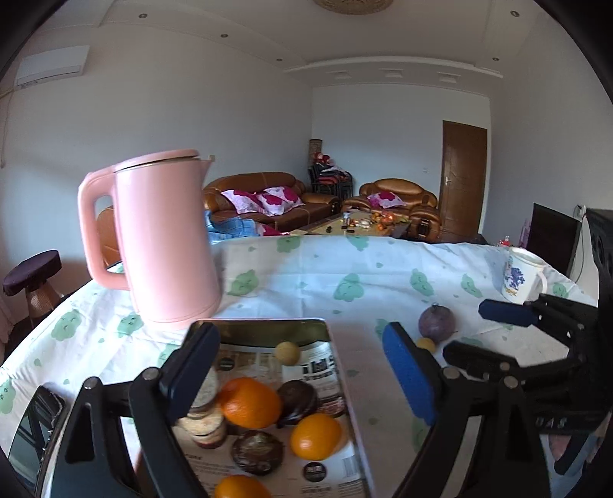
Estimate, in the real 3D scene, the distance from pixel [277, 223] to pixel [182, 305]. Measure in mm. 2194 millimetres.
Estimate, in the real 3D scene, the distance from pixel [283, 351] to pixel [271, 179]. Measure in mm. 3310 millimetres.
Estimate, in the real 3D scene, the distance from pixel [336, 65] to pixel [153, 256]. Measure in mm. 4236 millimetres.
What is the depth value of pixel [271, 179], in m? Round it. 3.25 metres.
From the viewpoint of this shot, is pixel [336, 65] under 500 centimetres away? Yes.
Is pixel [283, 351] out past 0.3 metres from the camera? No.
